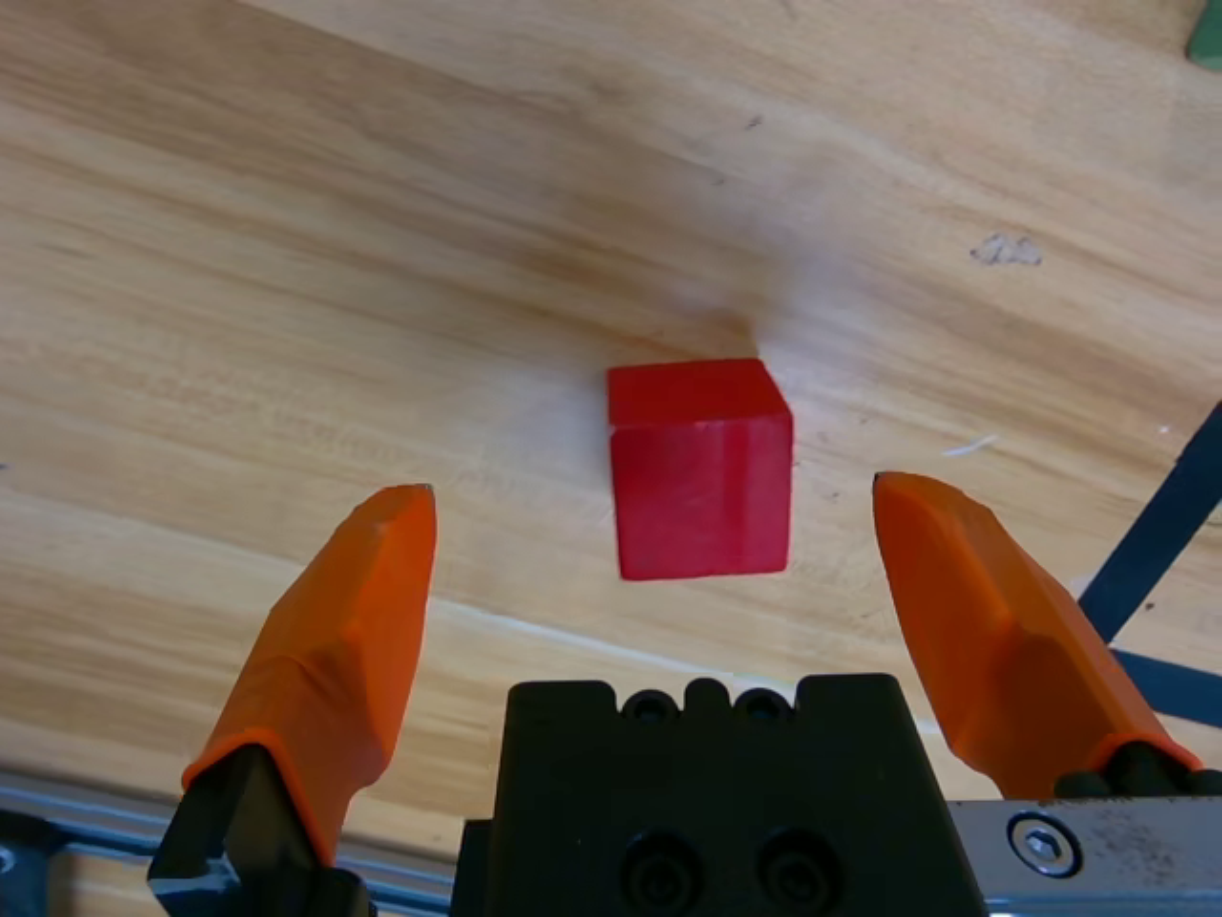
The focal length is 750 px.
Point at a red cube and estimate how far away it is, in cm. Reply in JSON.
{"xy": [701, 430], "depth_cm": 15.7}
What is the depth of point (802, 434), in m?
0.205
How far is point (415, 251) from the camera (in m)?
0.182
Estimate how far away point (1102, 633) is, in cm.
23.6
